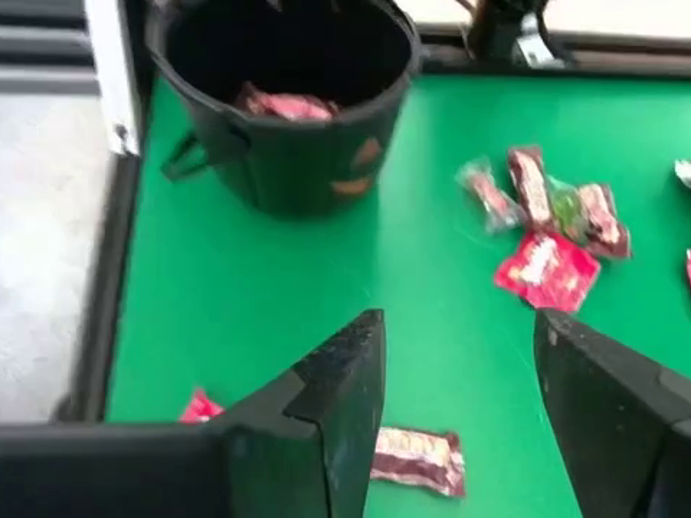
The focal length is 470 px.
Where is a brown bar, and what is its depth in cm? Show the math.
Position in the image: (416, 461)
Opposite edges: (417, 485), (422, 431)
Apparent span = √((422 - 417)² + (485 - 431)²) = 54 px
Actual span ≈ 3.3 cm
Depth = focal length × actual span / apparent span = 470 × 3.3 / 54 = 28.7 cm
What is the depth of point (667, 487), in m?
0.06
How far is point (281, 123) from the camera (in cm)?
27.0
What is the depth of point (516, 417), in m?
0.34
